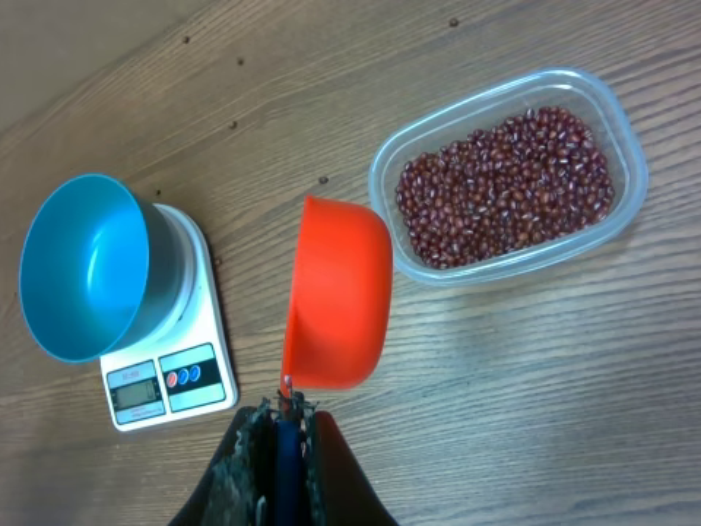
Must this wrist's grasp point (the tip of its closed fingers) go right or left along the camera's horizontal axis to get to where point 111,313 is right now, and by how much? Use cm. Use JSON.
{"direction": "left", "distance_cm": 22.9}

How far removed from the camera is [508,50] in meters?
0.39

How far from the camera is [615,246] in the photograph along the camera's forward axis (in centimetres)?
34.8

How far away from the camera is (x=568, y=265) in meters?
0.36

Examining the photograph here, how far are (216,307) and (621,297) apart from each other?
0.33 m

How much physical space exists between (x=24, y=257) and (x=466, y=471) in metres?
0.43

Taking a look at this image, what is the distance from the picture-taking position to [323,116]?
44.4cm

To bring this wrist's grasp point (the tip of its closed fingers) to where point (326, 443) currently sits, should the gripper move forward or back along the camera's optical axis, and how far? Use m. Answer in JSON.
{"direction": "back", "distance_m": 0.018}

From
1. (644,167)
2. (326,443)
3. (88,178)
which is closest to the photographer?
(326,443)

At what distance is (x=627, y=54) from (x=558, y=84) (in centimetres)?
9.1

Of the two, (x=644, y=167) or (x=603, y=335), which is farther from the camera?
(x=603, y=335)

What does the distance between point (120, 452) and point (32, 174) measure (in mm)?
383

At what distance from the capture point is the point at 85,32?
50.9 centimetres

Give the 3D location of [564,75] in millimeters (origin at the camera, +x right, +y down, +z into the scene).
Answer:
(130, -115, 304)

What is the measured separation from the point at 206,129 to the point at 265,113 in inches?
2.86

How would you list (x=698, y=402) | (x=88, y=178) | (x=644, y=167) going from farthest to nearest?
(x=88, y=178), (x=698, y=402), (x=644, y=167)

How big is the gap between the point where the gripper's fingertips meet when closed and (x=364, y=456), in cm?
32.0

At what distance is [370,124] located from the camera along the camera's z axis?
42.5 centimetres

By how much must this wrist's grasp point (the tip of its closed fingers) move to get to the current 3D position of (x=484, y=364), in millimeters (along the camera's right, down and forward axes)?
(109, 41, 272)

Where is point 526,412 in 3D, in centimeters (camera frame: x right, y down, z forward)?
(12.4, 10.7, 35.2)

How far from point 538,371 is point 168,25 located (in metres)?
0.53

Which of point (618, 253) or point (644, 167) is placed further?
point (618, 253)

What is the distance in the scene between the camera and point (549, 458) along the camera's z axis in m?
0.34

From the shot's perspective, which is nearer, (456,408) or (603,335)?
(603,335)

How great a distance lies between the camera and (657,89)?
1.155ft

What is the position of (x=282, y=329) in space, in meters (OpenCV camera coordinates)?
(-0.063, 0.060, 0.429)

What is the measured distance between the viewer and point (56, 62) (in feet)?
1.77
